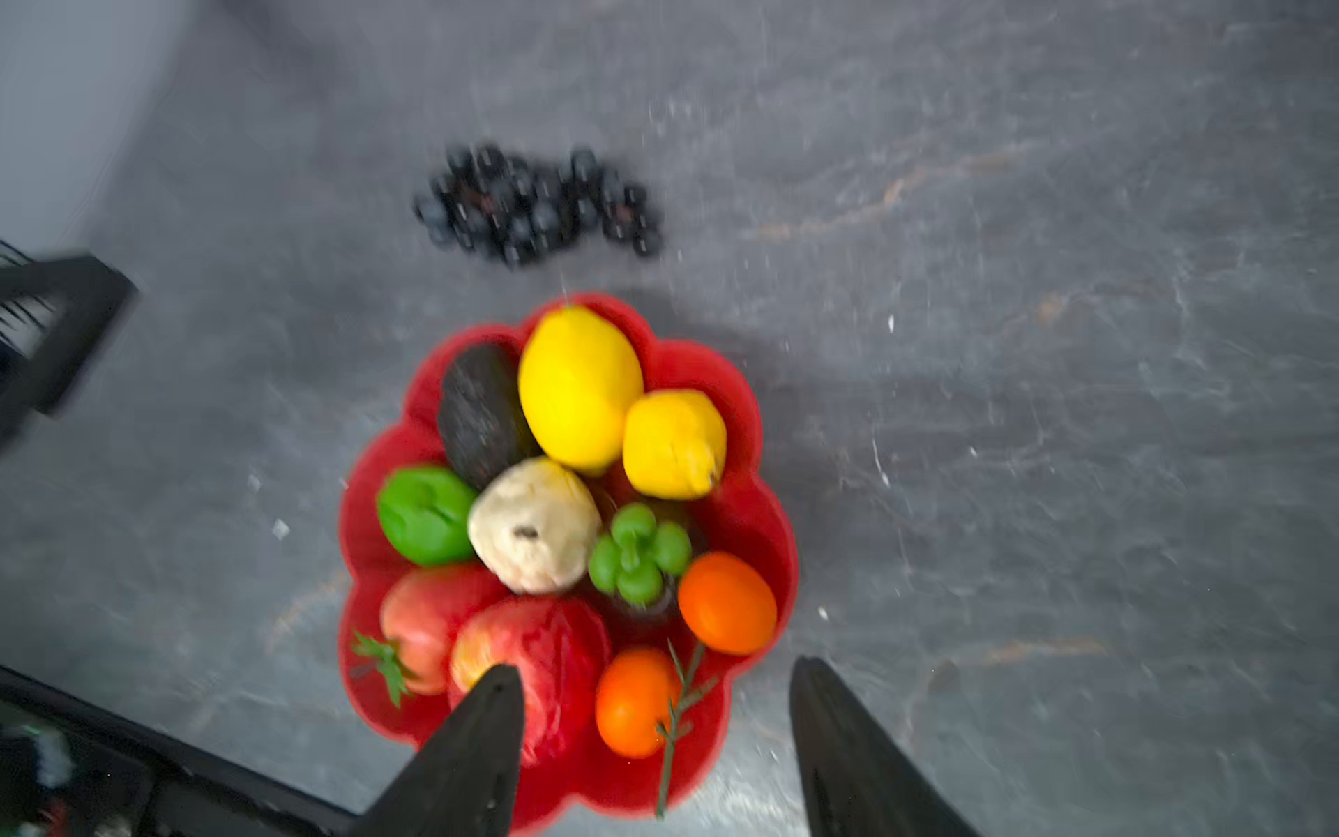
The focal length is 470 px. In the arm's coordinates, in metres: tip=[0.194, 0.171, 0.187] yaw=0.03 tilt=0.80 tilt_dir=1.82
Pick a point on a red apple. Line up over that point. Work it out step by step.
Red apple: pixel (546, 635)
Spot straight below the gripper: (715, 628)
Offset right in the picture ≈ -0.075 m
Offset up in the picture ≈ -0.005 m
Picture right, in the arm's axes = (cos(yaw), sin(yaw)) = (cos(0.03), sin(0.03)) = (1.000, 0.030)
Picture up, in the arm's axes = (-sin(yaw), cos(yaw)) = (-0.030, 1.000)
Move = offset right · picture right + offset up · picture up = -0.075 · (1.000, 0.030) + (-0.005) · (-0.030, 1.000) = (-0.075, -0.007) m
Goal = tip + move = (0.194, 0.171) + (-0.075, -0.007) = (0.119, 0.164) m
Length of the move = √((-0.075)² + (-0.007)²) = 0.075 m
Lined up already (within 0.02 m)? 0.075 ≥ 0.02, so no
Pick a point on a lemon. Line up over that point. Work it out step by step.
Lemon: pixel (579, 379)
Spot straight below the gripper: (715, 628)
Offset right in the picture ≈ -0.065 m
Offset up in the picture ≈ 0.109 m
Picture right, in the arm's axes = (cos(yaw), sin(yaw)) = (cos(0.03), sin(0.03)) = (1.000, 0.030)
Picture up, in the arm's axes = (-sin(yaw), cos(yaw)) = (-0.030, 1.000)
Move = offset right · picture right + offset up · picture up = -0.065 · (1.000, 0.030) + 0.109 · (-0.030, 1.000) = (-0.068, 0.107) m
Goal = tip + move = (0.194, 0.171) + (-0.068, 0.107) = (0.126, 0.278) m
Length of the move = √((-0.068)² + 0.107²) = 0.127 m
Lined up already (within 0.02 m)? 0.127 ≥ 0.02, so no
